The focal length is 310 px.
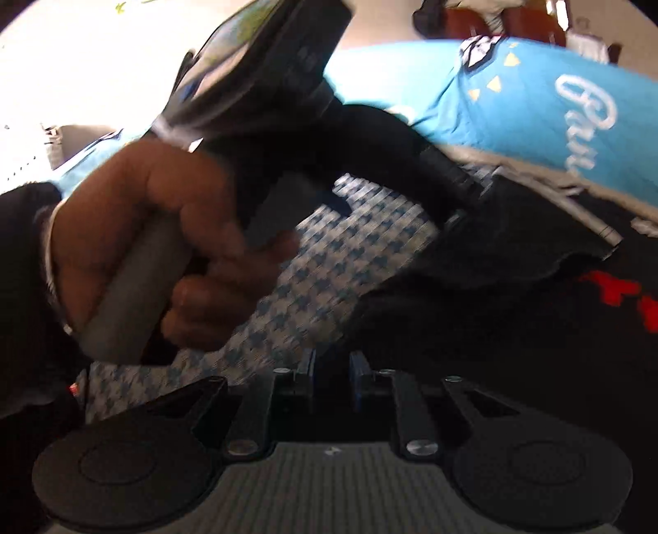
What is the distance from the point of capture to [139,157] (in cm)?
8.5

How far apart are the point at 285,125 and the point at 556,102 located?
0.35 meters

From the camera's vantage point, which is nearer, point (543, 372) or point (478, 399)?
point (478, 399)

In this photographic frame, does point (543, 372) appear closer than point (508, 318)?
Yes

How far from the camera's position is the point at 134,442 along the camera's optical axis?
5.0 centimetres

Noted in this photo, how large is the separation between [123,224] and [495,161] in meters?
0.38

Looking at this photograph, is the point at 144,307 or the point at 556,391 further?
the point at 556,391

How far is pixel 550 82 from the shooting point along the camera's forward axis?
0.773ft

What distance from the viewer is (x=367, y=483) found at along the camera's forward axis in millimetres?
46

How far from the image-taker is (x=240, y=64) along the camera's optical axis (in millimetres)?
79

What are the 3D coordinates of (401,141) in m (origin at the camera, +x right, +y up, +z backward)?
(0.029, 0.060, -0.116)

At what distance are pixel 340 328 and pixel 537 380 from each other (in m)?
0.13

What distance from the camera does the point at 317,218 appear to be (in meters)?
0.31

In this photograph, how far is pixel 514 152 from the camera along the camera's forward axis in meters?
0.31

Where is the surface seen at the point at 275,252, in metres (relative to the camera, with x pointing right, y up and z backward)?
(-0.027, 0.016, -0.146)

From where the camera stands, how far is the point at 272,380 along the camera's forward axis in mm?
86

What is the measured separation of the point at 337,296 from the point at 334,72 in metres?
0.45
